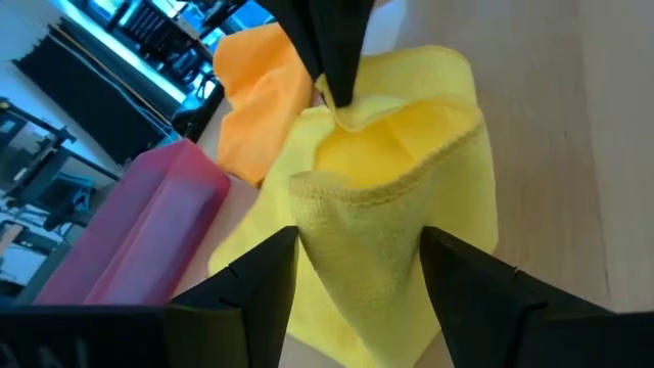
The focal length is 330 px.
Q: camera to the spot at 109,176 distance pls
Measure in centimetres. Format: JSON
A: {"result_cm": 313.6}
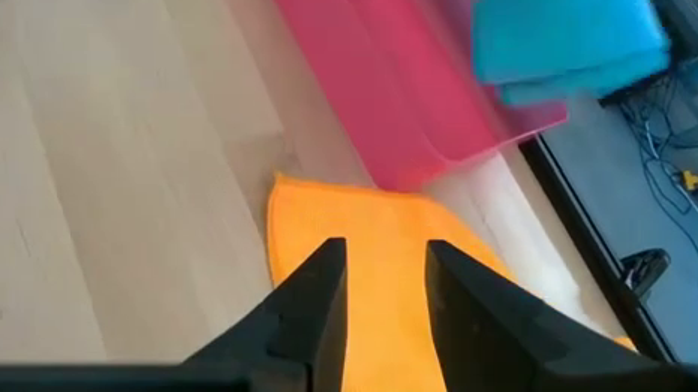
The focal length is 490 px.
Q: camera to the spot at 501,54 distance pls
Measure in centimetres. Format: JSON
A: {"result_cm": 29.7}
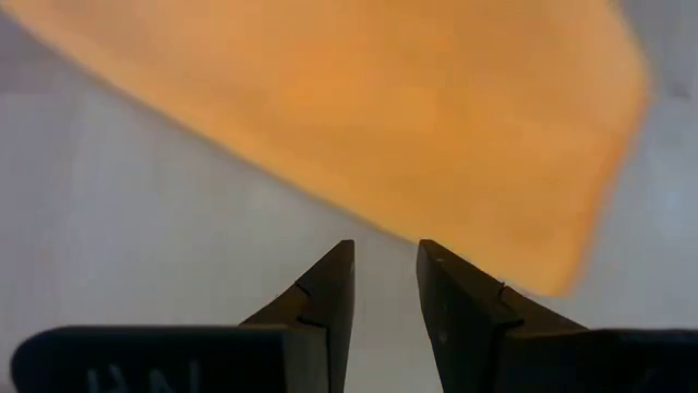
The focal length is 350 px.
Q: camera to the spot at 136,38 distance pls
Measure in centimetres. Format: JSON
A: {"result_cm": 18.1}
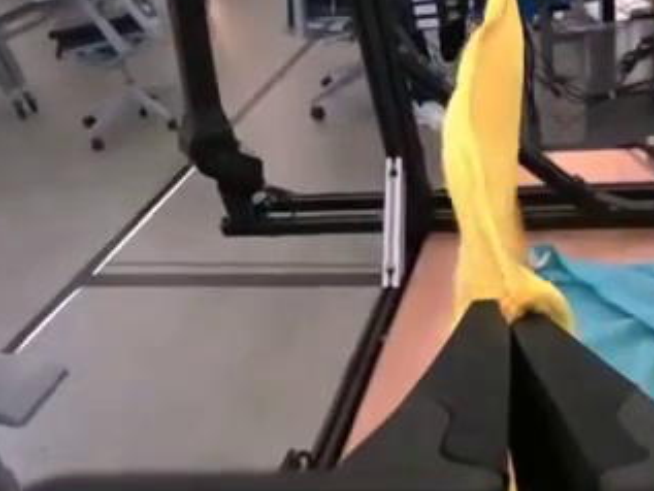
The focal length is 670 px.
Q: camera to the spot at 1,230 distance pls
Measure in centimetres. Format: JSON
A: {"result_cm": 287.2}
